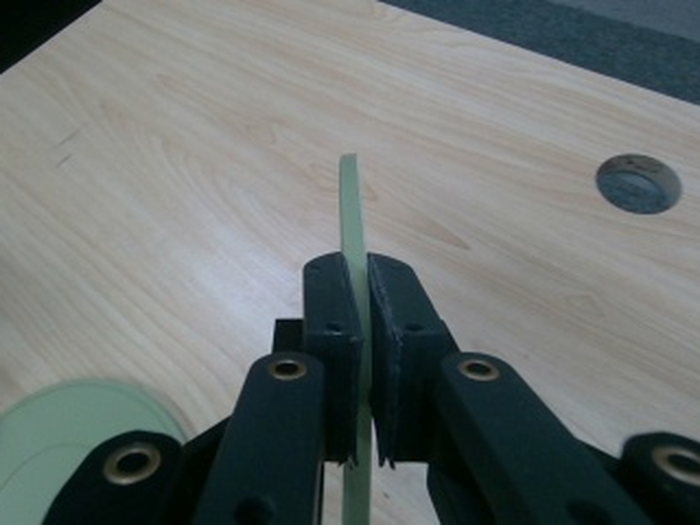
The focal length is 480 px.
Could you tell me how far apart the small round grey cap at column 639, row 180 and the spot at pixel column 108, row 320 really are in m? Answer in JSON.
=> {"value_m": 0.376}
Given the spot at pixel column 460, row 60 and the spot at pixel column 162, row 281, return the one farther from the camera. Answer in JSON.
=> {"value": "spot at pixel column 460, row 60"}
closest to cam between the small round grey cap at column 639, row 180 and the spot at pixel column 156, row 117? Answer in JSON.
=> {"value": "small round grey cap at column 639, row 180"}
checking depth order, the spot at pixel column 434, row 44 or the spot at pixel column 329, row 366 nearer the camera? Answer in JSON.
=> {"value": "spot at pixel column 329, row 366"}
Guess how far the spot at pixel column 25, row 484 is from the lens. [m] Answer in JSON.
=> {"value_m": 0.246}
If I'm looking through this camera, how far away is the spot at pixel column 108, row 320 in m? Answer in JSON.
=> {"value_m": 0.309}
